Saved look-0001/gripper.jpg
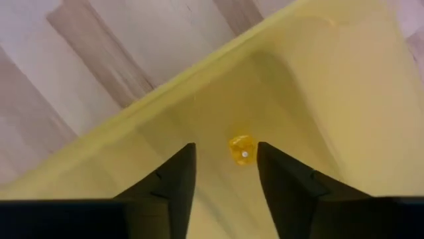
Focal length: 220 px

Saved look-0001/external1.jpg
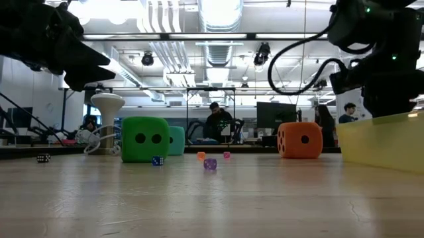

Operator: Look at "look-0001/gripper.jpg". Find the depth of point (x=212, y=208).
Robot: 145 millimeters
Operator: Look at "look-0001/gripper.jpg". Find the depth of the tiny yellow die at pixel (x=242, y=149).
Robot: 138 millimeters
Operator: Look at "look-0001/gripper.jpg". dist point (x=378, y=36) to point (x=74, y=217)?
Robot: 171 millimeters
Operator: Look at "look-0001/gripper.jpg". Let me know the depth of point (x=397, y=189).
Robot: 150 millimeters
